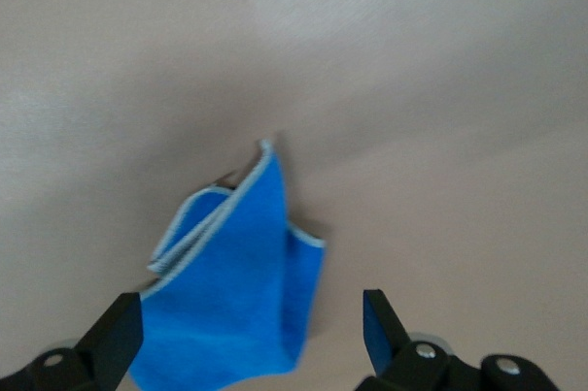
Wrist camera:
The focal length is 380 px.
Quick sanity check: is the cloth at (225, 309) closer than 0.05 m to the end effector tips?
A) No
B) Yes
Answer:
A
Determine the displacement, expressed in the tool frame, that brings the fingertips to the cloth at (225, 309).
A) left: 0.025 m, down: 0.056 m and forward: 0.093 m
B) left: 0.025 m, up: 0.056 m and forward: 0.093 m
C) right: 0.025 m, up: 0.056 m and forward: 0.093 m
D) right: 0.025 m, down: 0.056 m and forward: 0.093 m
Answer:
A
